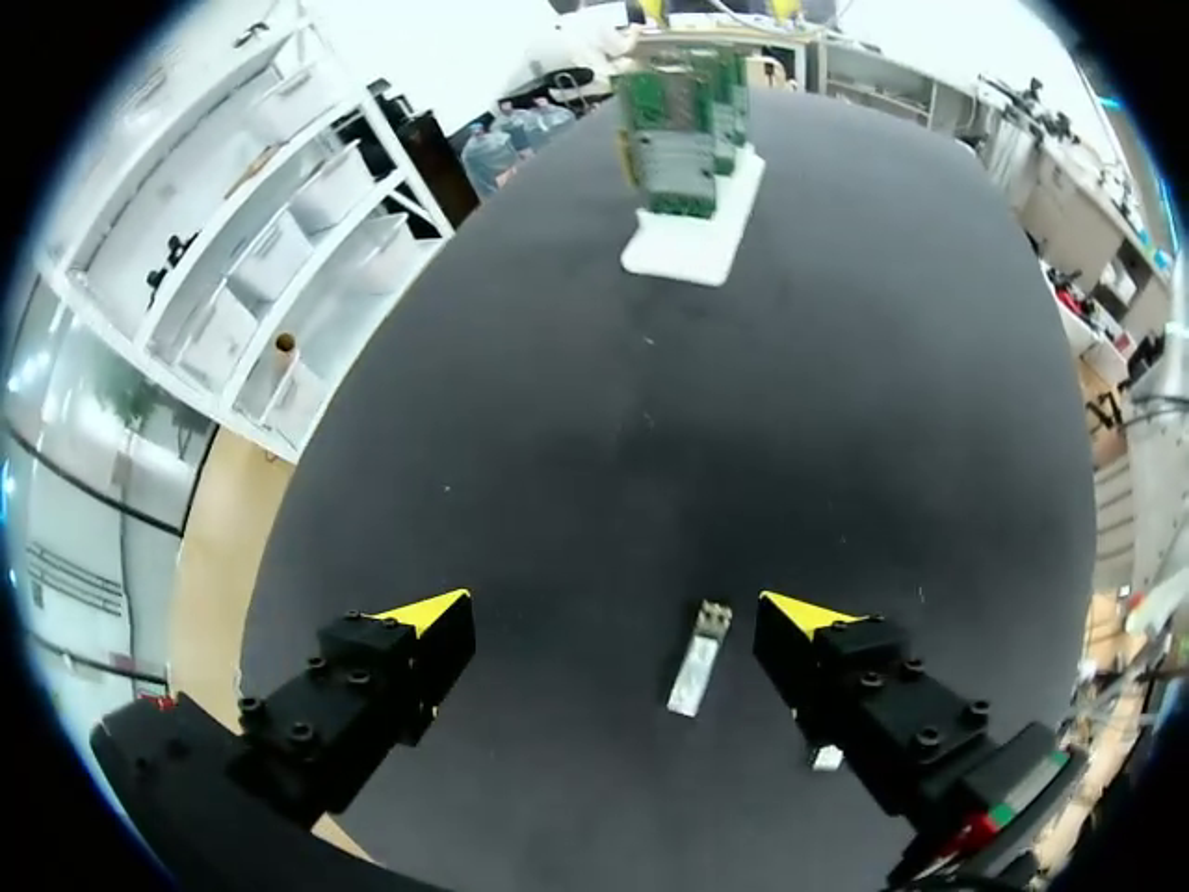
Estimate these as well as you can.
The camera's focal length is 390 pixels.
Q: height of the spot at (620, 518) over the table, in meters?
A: 0.000
